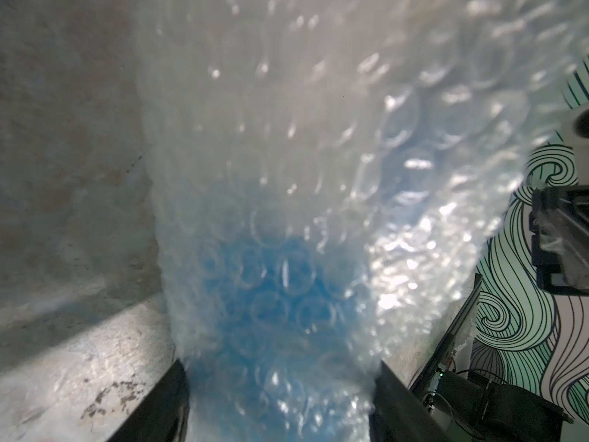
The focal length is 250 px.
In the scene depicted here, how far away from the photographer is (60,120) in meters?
0.081

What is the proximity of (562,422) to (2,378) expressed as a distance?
55.9cm

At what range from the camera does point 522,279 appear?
57.9cm

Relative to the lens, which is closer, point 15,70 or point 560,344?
point 15,70

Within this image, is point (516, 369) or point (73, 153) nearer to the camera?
point (73, 153)

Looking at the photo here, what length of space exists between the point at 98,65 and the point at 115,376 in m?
0.122

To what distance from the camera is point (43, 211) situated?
8.1cm

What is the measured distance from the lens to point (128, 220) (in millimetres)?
100

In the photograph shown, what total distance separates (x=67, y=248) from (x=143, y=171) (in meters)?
0.039

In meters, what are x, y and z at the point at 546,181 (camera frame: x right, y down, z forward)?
(0.478, -0.071, 0.513)

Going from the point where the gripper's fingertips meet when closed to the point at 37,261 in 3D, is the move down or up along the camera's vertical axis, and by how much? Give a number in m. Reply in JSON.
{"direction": "up", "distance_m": 0.038}

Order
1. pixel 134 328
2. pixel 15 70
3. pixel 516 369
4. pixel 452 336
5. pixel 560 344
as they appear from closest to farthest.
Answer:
pixel 15 70
pixel 134 328
pixel 452 336
pixel 560 344
pixel 516 369

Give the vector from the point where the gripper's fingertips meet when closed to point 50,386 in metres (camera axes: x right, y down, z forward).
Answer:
(-0.089, 0.009, -0.005)

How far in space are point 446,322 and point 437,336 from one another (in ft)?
0.137

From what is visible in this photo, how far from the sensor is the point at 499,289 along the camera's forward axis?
24.14 inches

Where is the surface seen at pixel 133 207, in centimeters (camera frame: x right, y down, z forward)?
(-6.9, -0.5, 10.1)

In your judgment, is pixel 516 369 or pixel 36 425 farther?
pixel 516 369

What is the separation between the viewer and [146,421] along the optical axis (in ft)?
0.201

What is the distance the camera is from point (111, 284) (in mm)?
99

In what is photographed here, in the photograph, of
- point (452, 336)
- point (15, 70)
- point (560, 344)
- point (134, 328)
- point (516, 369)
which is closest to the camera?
point (15, 70)

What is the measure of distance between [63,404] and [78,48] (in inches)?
5.10

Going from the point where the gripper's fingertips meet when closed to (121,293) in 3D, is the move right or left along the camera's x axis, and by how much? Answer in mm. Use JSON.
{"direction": "left", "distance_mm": 68}

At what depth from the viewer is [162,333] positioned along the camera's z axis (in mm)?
117

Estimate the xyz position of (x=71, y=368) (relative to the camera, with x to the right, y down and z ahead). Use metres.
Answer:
(-0.091, 0.057, 0.093)

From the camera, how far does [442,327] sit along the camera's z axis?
46.7 cm

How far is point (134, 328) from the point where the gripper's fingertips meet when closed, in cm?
6.8
